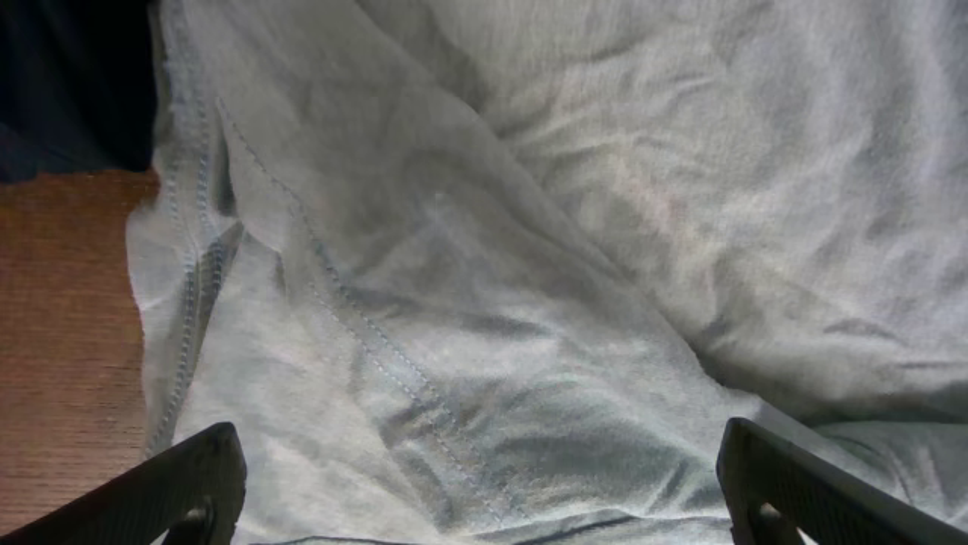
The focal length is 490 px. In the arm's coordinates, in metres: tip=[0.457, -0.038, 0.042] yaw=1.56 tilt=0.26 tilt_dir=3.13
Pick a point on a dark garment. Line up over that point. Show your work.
Dark garment: at (79, 100)
Where the gripper would land: (481, 373)
Offset right in the image ≈ -0.085 m
Offset up in the image ≈ 0.066 m
Image right, in the arm's axes = (cos(yaw), sin(yaw)) = (cos(1.56), sin(1.56)) = (0.011, 1.000)
Image up, in the arm's axes = (-sin(yaw), cos(yaw)) = (-1.000, 0.011)
Move = offset right * image right + offset up * image up = -0.085 * (0.011, 1.000) + 0.066 * (-1.000, 0.011) = (-0.067, -0.084) m
Goal = tip + move = (0.457, -0.038) + (-0.067, -0.084) = (0.390, -0.122) m
Distance to move = sqrt((-0.067)^2 + (-0.084)^2) = 0.107 m
Lined up to begin with (within 0.02 m)? 0.107 >= 0.02, so no
